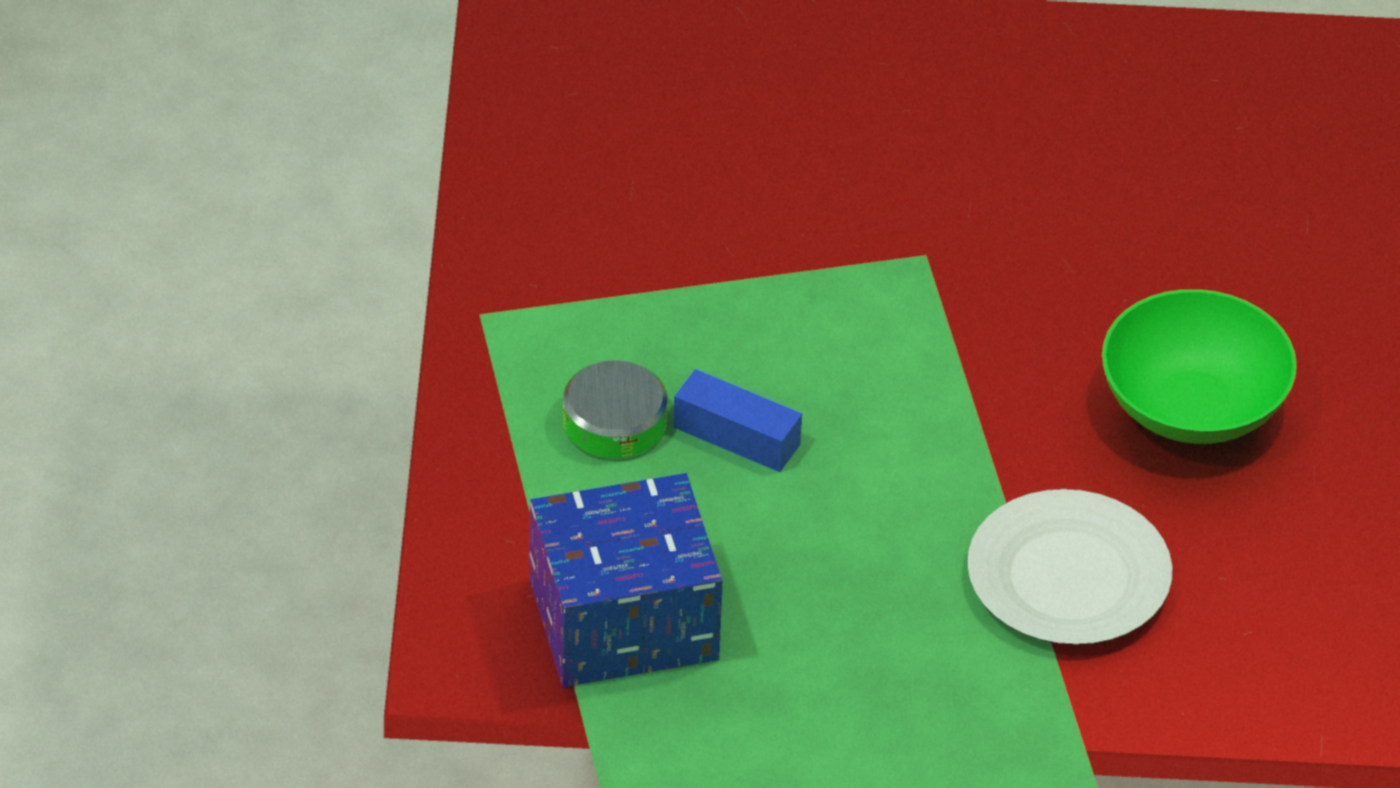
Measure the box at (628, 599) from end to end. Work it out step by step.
True size ≈ 15.0 cm
Edge pixels: (609, 486), (642, 673)
Apparent size = √((642 - 609)² + (673 - 486)²) = 190 px
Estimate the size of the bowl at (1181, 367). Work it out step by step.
True size ≈ 15.6 cm
Edge pixels: (1104, 367), (1295, 367)
Apparent size = 1295 - 1104 = 191 px
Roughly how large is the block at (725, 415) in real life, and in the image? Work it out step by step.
True size ≈ 10.8 cm
Edge pixels: (676, 395), (798, 446)
Apparent size = √((798 - 676)² + (446 - 395)²) = 132 px
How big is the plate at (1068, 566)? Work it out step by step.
True size ≈ 16.3 cm
Edge pixels: (968, 566), (1171, 566)
Apparent size = 1171 - 968 = 203 px
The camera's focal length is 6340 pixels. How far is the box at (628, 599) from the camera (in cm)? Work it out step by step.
Depth = focal length × true size / apparent size = 6340 × 15.0 / 190 = 500.5 cm
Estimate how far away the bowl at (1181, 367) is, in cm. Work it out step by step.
Depth = focal length × true size / apparent size = 6340 × 15.6 / 191 = 517.8 cm
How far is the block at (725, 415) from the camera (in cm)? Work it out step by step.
Depth = focal length × true size / apparent size = 6340 × 10.8 / 132 = 518.7 cm
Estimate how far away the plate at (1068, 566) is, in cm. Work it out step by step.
Depth = focal length × true size / apparent size = 6340 × 16.3 / 203 = 509.1 cm
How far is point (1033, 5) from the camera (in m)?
5.533
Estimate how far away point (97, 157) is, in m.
6.415
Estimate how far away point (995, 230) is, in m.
5.346
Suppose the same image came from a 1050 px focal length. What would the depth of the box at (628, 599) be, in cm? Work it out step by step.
Depth = focal length × true size / apparent size = 1050 × 15.0 / 190 = 82.9 cm
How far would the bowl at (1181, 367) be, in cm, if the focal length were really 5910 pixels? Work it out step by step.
Depth = focal length × true size / apparent size = 5910 × 15.6 / 191 = 482.7 cm
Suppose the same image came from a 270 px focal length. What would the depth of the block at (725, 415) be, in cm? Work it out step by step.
Depth = focal length × true size / apparent size = 270 × 10.8 / 132 = 22.1 cm
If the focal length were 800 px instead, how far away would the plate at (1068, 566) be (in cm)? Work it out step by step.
Depth = focal length × true size / apparent size = 800 × 16.3 / 203 = 64.2 cm
